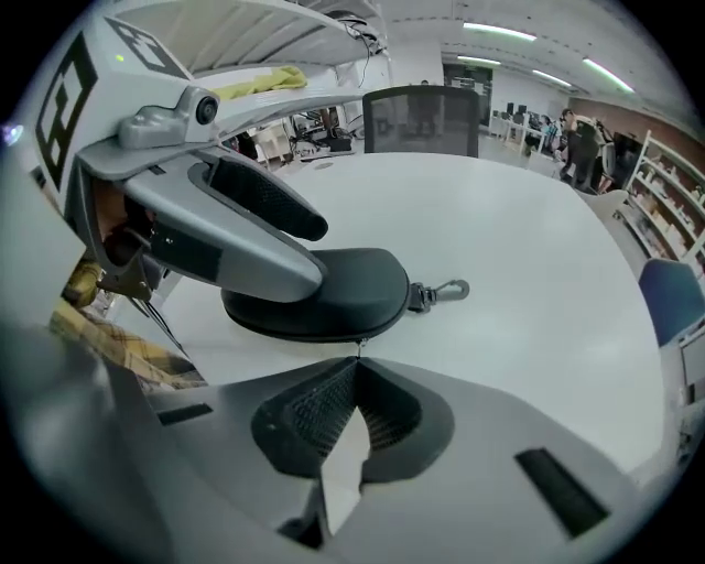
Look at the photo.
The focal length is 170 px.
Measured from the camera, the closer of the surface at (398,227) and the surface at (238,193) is the surface at (238,193).
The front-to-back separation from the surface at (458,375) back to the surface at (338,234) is eleven centimetres.
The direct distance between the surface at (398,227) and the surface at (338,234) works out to eight centimetres.
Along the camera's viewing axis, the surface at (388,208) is twenty-five centimetres out.
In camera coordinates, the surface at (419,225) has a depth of twenty-two centimetres.
